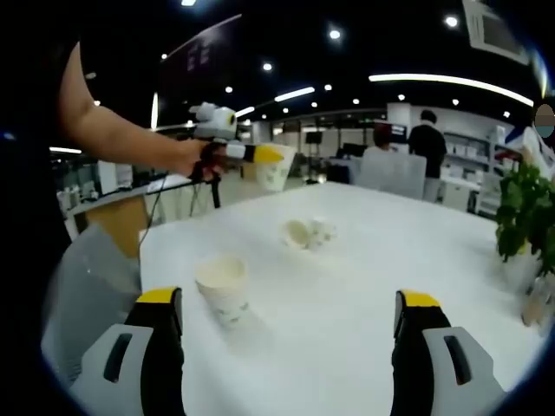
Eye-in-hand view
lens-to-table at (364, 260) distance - 38.9 cm
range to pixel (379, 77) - 248.0 cm
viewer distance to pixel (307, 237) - 44.7 cm
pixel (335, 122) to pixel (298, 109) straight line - 119.6 cm
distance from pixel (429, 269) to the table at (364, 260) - 17.2 cm
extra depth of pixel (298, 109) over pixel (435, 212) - 442.8 cm
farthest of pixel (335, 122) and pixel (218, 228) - pixel (335, 122)
